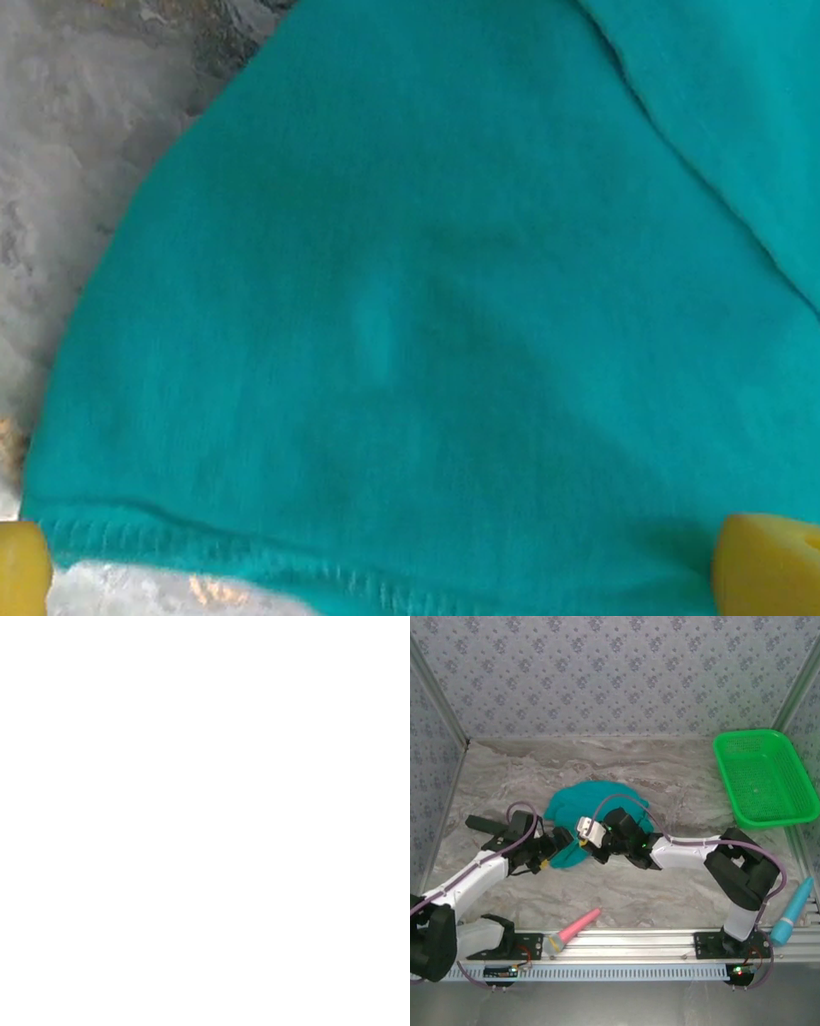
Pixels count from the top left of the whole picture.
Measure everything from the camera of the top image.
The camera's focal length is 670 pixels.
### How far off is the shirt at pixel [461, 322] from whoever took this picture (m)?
~0.110 m.

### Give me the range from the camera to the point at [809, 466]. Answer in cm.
~12.8 cm.

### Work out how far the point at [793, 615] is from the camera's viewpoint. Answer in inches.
~3.1 in.

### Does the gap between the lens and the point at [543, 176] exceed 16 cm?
No.

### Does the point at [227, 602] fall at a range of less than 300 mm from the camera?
Yes.

